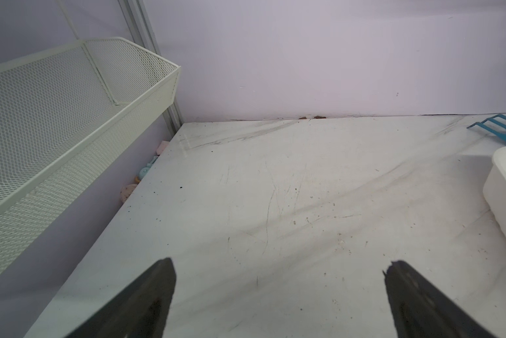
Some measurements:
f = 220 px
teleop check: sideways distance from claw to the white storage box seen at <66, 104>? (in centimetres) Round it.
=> 30 centimetres left
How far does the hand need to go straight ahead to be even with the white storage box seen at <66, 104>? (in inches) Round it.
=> about 9 inches
